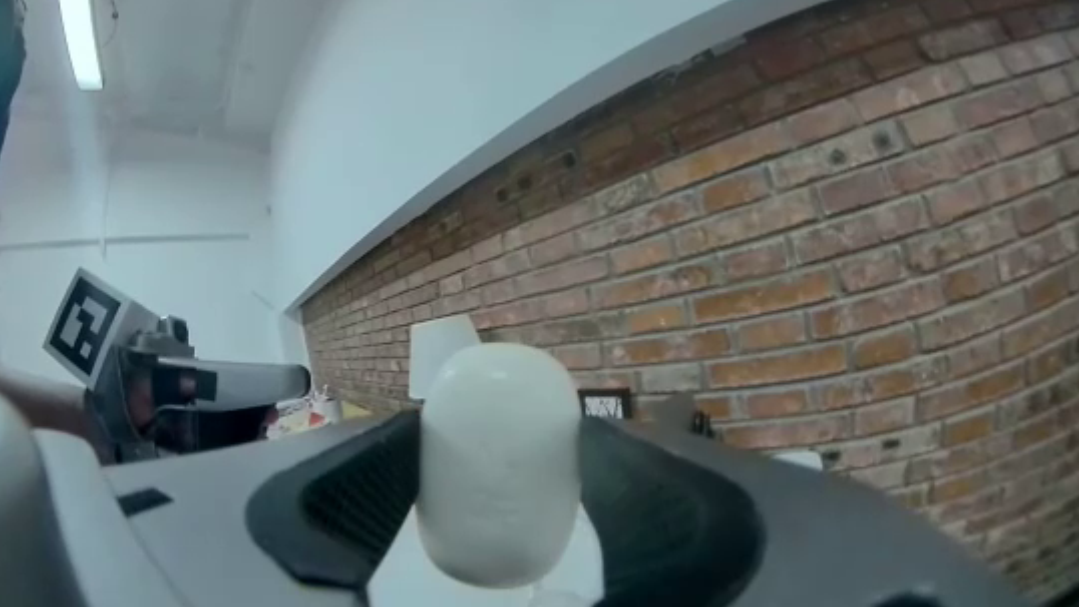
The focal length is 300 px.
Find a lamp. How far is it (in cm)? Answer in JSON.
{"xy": [436, 339], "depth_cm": 65.0}
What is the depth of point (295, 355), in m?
1.978
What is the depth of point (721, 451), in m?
0.061
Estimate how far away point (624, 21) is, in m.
0.369
